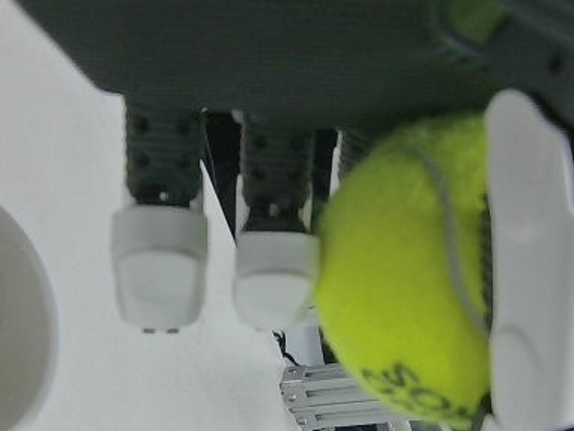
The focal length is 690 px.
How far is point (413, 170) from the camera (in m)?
0.10
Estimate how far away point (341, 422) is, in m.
0.72
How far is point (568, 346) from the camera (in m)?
0.08
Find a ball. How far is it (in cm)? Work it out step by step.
Pixel: (401, 263)
Endpoints: (399, 129), (403, 413)
Apparent span = √((403 - 399)² + (413 - 129)²) = 284 px
True span ≈ 4.5 cm
Distance = focal length × true span / apparent span = 690 × 4.5 / 284 = 10.9 cm
